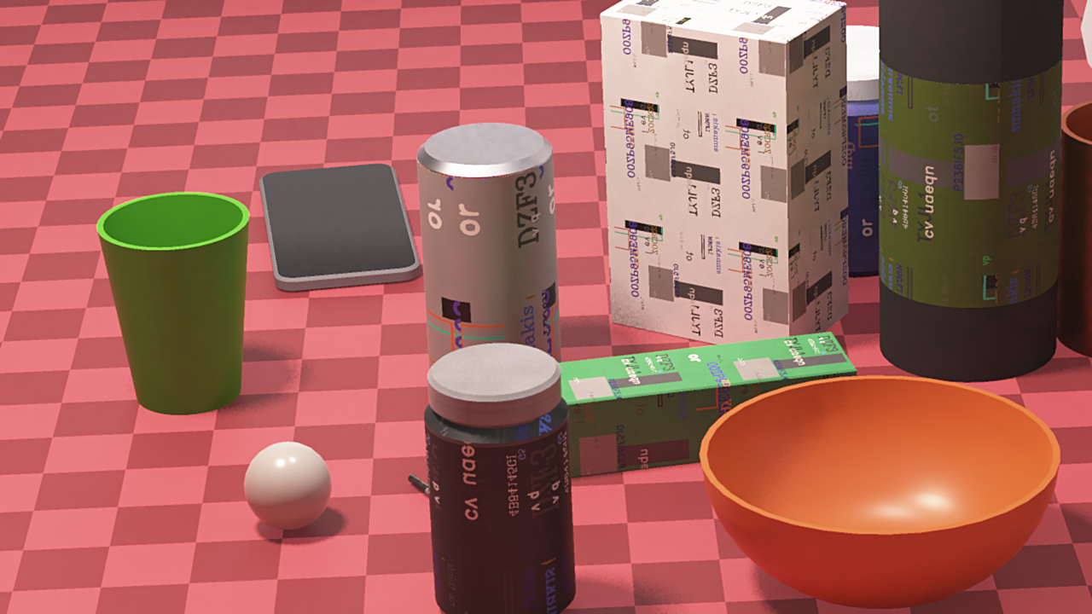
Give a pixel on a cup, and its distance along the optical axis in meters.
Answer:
[179,297], 1.640 meters

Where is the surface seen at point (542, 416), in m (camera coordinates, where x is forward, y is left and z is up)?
(1.427, 0.002, -0.046)

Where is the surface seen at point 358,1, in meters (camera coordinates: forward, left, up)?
(2.248, 0.123, 0.201)

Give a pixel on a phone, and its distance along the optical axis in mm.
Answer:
(337, 228), 1866 mm

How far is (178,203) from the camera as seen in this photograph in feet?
5.552

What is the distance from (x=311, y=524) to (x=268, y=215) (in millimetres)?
363

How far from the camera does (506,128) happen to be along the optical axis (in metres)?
1.674

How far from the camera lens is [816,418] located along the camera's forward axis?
1.542 m

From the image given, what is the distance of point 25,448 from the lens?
5.400 feet

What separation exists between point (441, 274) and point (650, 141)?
0.129 m

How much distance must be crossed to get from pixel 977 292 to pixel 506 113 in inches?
18.41

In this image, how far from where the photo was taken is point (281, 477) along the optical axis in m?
1.534

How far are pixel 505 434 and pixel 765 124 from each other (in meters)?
0.304

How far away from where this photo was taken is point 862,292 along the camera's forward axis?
5.828 ft

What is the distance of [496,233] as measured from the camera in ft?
5.378

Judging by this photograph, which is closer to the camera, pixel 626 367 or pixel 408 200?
pixel 626 367

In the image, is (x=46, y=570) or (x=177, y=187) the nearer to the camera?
(x=46, y=570)

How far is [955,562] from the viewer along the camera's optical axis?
4.652 ft

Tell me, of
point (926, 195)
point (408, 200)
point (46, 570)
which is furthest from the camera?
point (408, 200)
